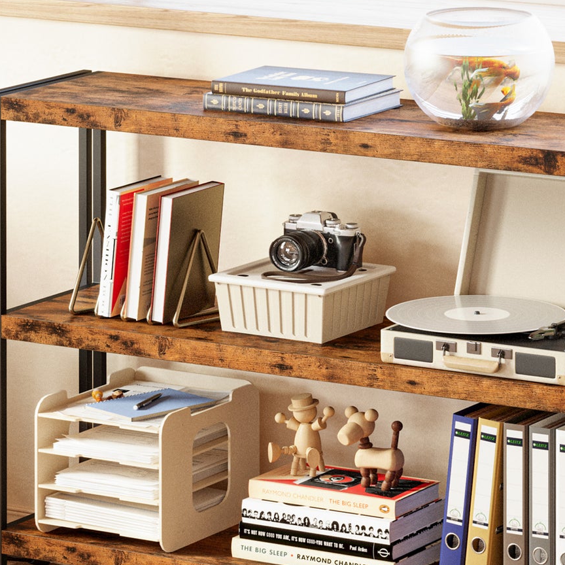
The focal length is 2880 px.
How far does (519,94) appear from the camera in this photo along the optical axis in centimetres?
457

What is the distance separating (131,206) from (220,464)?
1.98 ft

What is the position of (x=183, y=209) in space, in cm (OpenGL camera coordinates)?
(-18, 13, -514)

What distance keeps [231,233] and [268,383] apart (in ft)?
0.99

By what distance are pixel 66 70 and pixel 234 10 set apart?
0.41 metres

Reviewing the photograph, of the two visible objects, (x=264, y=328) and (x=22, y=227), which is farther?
(x=22, y=227)

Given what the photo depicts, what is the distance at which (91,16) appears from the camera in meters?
5.53

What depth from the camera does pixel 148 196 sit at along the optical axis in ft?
16.7

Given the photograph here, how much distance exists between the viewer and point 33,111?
501 centimetres

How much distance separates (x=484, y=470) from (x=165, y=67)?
1.17 metres

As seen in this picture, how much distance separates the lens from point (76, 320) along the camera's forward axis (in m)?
5.16

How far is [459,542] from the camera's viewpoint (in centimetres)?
483

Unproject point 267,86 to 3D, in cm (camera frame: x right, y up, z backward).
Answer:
(-2, 32, -476)

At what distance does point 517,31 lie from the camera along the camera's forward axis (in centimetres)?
460

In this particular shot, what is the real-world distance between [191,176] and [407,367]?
1.05 m

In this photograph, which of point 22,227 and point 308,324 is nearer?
point 308,324

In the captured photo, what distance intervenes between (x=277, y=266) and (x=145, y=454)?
1.42ft

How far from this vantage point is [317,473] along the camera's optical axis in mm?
5197

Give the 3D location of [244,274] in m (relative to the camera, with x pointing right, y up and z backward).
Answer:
(-0.07, 0.01, -5.07)

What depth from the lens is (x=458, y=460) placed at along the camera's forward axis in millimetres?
4843
